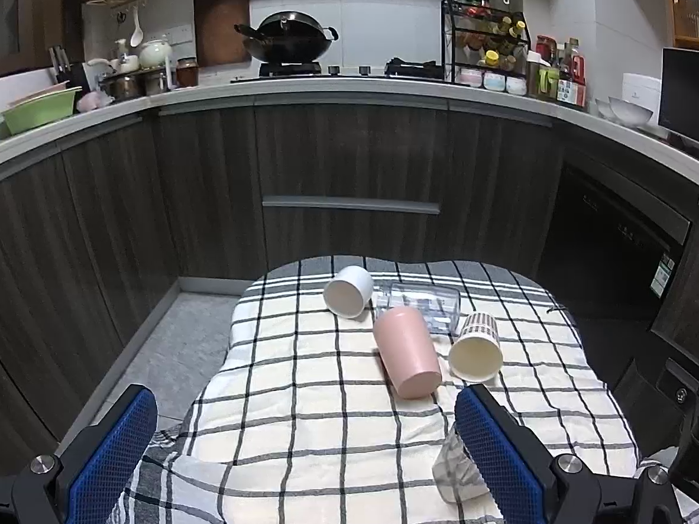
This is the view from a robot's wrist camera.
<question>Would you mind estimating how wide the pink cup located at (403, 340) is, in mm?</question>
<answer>Probably around 67 mm.</answer>
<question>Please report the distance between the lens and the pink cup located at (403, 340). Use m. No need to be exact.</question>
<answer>Estimated at 0.44 m.</answer>
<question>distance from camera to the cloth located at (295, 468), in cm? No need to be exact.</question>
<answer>Roughly 36 cm.</answer>
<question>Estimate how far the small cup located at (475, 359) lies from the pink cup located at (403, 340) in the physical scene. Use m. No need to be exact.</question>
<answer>I'd say 0.11 m.</answer>
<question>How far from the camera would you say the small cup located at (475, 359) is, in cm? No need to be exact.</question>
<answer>Close to 44 cm.</answer>
